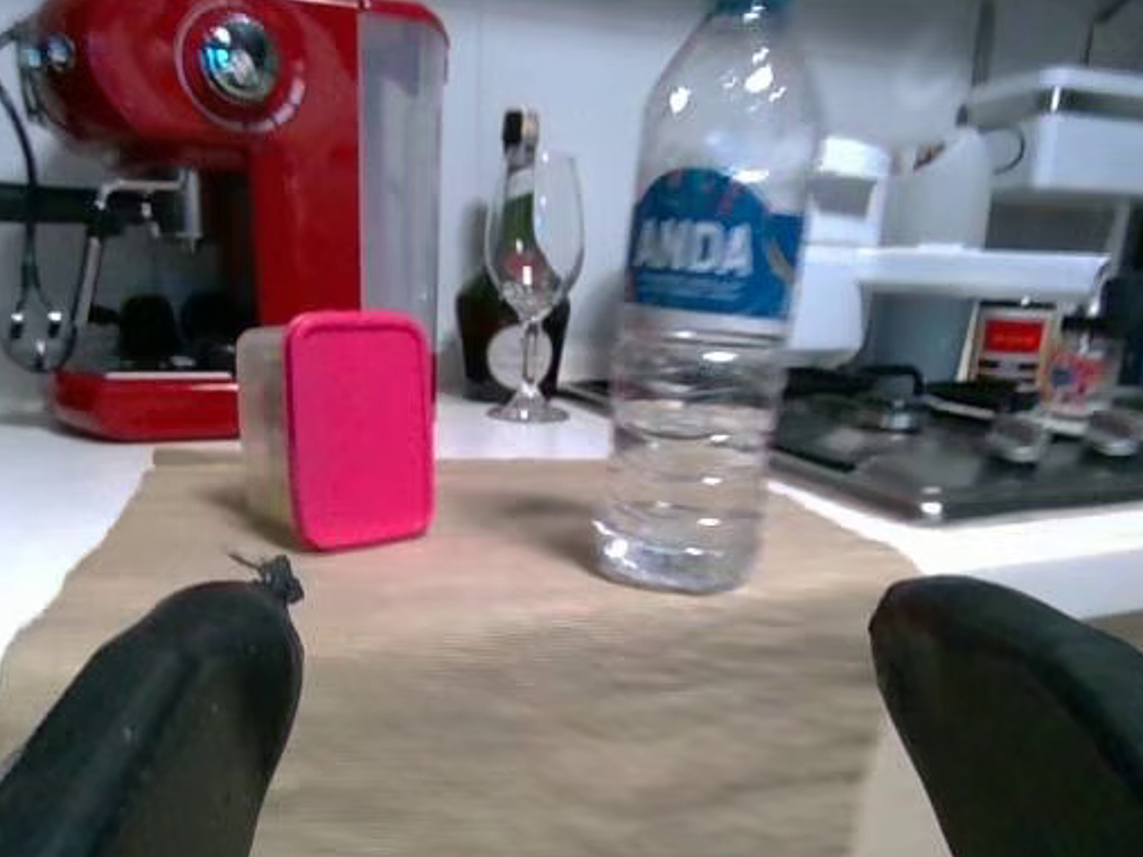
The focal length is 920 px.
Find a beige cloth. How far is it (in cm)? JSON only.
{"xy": [472, 743], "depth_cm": 29.6}
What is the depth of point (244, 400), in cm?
37.0
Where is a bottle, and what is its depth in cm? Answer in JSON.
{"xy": [709, 283], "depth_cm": 29.4}
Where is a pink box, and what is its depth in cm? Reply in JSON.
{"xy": [348, 431], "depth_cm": 35.1}
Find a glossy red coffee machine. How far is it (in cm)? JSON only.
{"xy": [224, 179], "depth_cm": 58.4}
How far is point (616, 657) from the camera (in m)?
0.313
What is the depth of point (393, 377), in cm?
35.9
